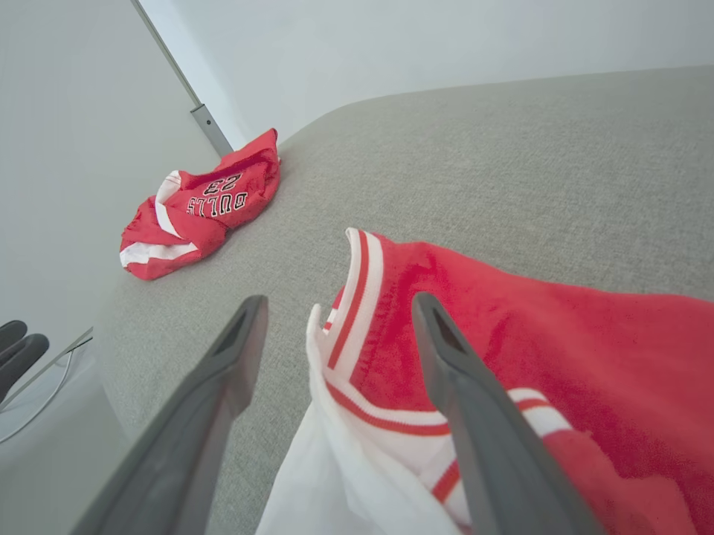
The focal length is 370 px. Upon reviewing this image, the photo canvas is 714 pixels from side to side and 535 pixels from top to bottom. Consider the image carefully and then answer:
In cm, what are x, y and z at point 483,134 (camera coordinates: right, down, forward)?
(9.8, -10.3, 28.9)

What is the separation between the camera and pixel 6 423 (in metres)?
0.94

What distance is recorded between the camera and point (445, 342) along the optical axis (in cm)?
8.8

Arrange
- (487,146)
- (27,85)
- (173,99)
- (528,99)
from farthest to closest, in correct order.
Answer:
(173,99) → (27,85) → (528,99) → (487,146)

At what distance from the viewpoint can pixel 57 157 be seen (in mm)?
835

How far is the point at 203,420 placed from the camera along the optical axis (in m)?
0.07

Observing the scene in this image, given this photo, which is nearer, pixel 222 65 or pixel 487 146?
pixel 487 146

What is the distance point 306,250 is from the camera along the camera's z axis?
27.2 centimetres

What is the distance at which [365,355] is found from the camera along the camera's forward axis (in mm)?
153

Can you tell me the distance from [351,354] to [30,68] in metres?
1.05

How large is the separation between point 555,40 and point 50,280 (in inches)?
44.35

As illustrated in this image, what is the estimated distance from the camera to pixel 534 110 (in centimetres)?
29.1

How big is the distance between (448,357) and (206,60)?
1.12 metres

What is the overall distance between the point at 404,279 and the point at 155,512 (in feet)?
0.41

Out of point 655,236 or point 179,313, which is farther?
point 179,313

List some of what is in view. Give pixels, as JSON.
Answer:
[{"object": "garment", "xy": [584, 356]}]

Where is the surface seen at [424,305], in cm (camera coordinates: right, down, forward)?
(1.9, 1.1, 10.1)

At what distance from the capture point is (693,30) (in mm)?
372
